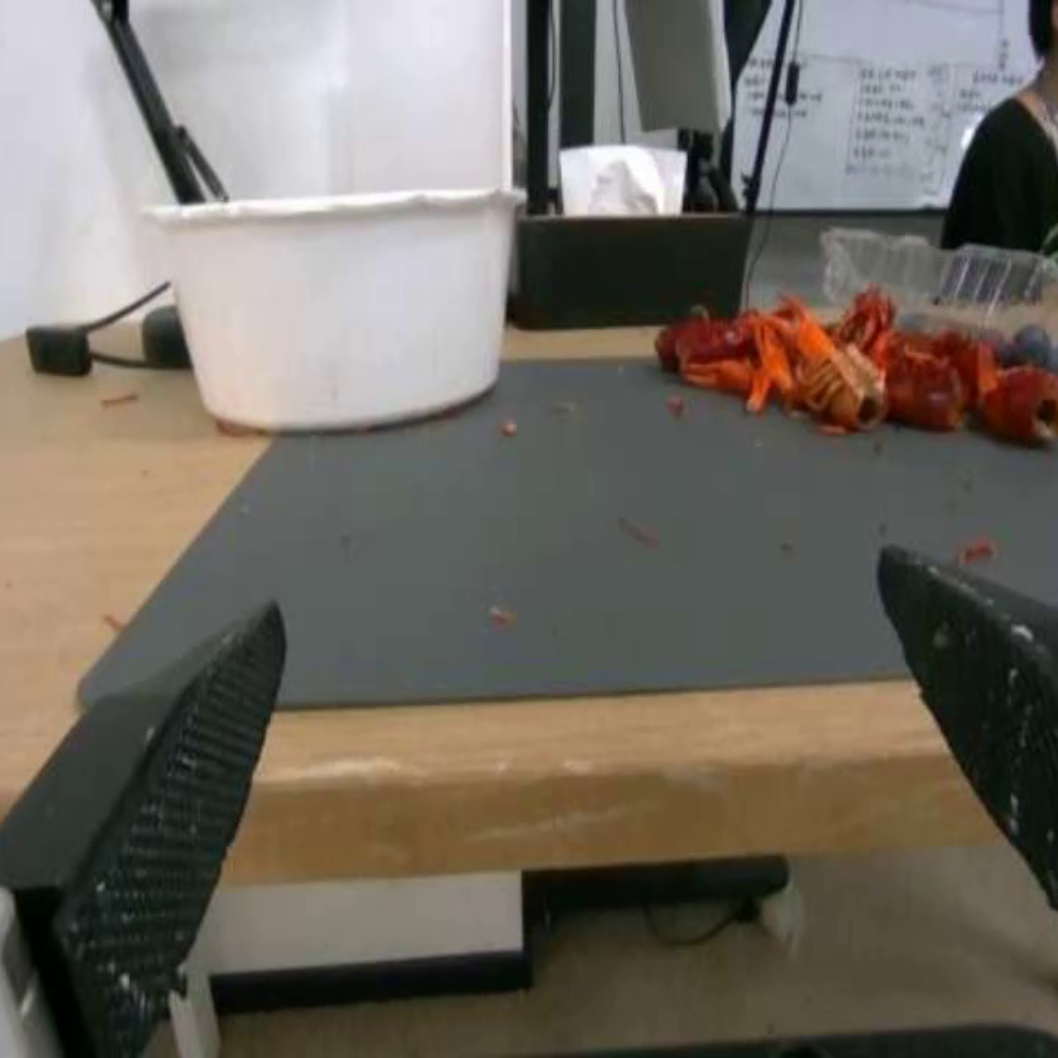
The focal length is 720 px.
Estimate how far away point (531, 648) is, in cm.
22.6
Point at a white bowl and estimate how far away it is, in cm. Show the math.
Pixel: (343, 310)
Endpoints: (183, 321), (504, 303)
Size in pixels = sqrt((504 - 183)**2 + (321 - 303)**2) = 322 px
Physical size ~ 18.6 cm
Distance = focal length * physical size / size in pixels = 720 * 18.6 / 322 = 41.6 cm
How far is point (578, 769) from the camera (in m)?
0.190
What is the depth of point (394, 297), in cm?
38.7
